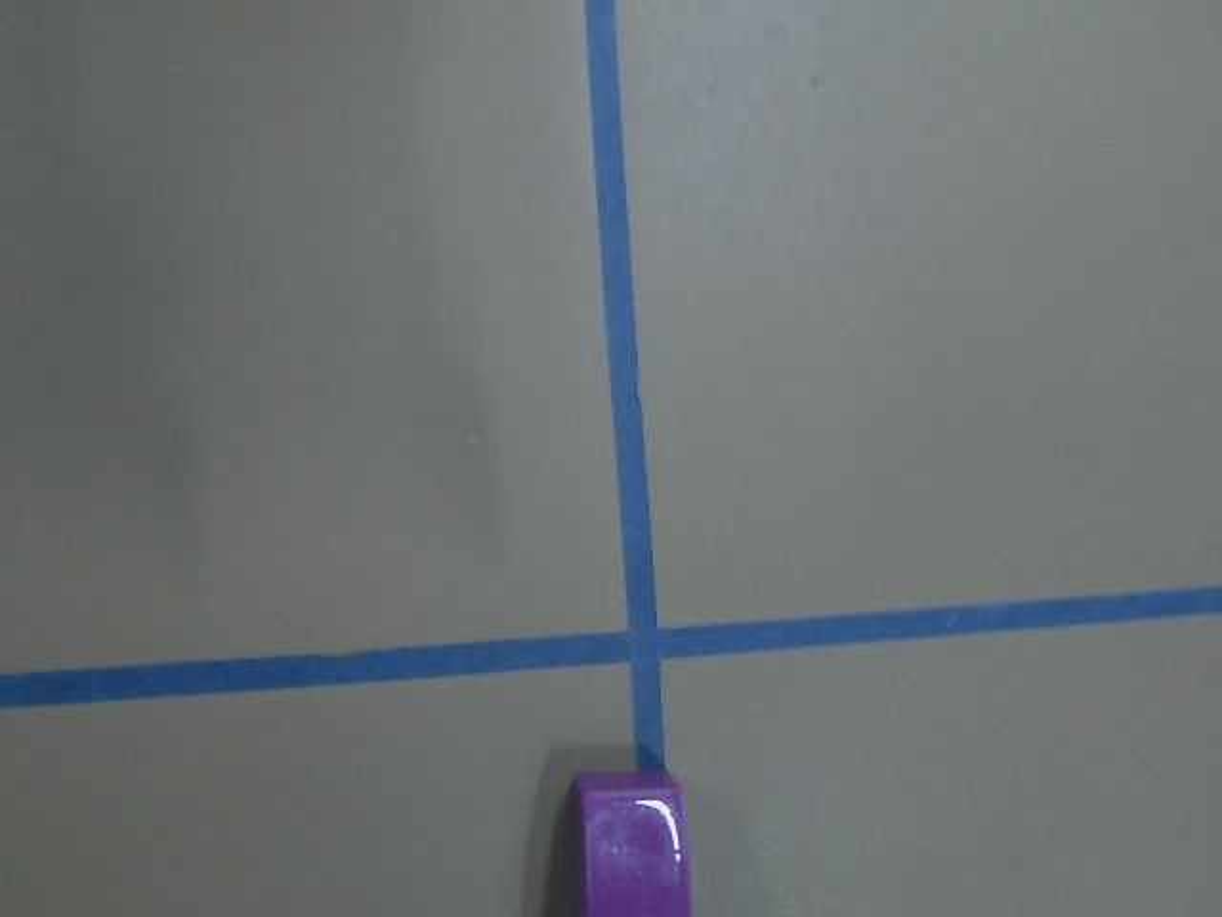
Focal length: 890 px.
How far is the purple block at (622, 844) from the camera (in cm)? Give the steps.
True size ~ 3.0 cm
Endpoints: (584, 846), (687, 842)
Apparent size = sqrt((687 - 584)**2 + (846 - 842)**2) = 103 px
Distance from the camera = focal length * true size / apparent size = 890 * 3.0 / 103 = 25.9 cm
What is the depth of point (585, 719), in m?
0.285
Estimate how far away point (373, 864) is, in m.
0.273
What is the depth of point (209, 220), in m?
0.274
